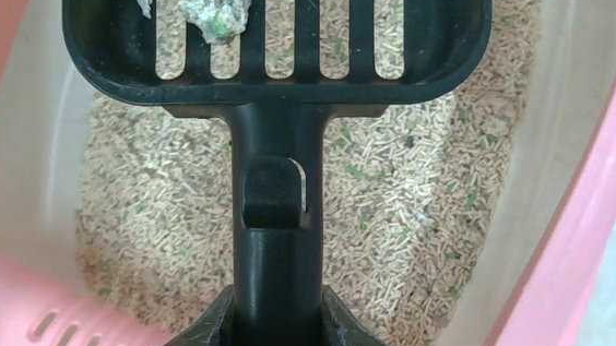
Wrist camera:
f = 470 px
Prompt: In image terms, is the litter box at 585,219 left of the end effector?
Response: No

Prompt: Work out how far the gripper fingertips are from the scoop at 273,131. (Unit: centimeters) Digits only.
Response: 5.7

Prompt: distance camera the litter box at 585,219
(Unit: centimeters) Digits only.
Response: 13.8

